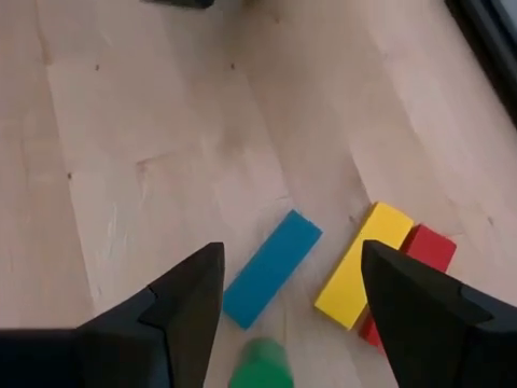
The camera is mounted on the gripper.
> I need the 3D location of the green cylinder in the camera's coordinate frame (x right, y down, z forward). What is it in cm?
[0.1, 7.4, 14.7]
